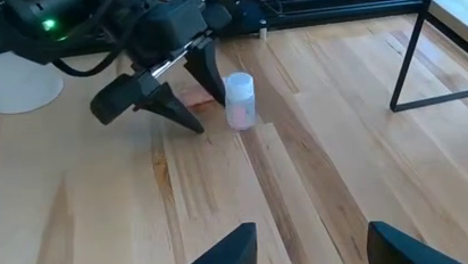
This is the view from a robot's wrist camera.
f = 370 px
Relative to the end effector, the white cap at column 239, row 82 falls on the left.
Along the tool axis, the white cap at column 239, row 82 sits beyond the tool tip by 13 in.
